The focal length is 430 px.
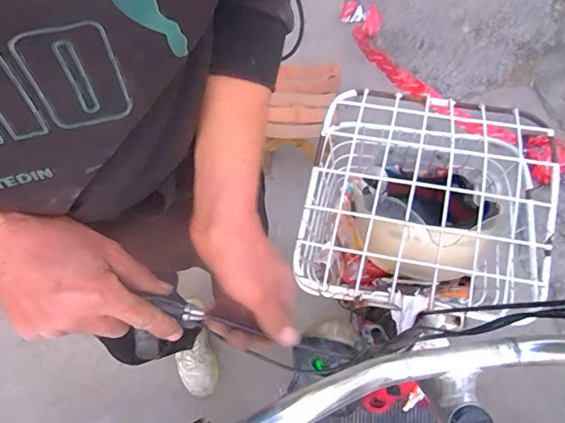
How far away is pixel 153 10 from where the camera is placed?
231 millimetres

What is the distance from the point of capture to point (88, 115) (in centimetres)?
26.7

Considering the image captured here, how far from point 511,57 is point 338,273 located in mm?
1282

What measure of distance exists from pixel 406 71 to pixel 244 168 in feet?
4.722

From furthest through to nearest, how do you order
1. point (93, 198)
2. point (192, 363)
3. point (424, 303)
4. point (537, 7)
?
point (537, 7)
point (192, 363)
point (424, 303)
point (93, 198)

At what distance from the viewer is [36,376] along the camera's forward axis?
1248 millimetres

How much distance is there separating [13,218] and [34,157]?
2.95 inches

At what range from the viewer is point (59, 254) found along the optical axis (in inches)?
12.78

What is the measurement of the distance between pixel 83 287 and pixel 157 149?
0.373ft

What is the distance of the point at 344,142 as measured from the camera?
0.690 metres

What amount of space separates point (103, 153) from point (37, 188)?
49 millimetres

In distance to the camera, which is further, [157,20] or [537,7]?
[537,7]

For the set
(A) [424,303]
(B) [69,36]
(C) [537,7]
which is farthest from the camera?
(C) [537,7]

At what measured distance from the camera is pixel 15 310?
327mm

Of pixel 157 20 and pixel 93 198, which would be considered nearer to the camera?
pixel 157 20

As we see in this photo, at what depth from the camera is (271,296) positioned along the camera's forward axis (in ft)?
1.168

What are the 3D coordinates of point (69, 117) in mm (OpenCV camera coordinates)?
(-125, -55, 263)

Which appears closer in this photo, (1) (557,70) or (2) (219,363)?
(2) (219,363)

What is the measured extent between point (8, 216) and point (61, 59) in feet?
0.489

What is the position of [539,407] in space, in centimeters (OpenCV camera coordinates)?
(73.5, 56.1, 117.6)

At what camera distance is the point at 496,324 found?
0.394m

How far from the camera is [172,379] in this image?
1238 millimetres

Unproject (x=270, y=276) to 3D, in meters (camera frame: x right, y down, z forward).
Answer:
(-0.009, 0.053, 0.352)
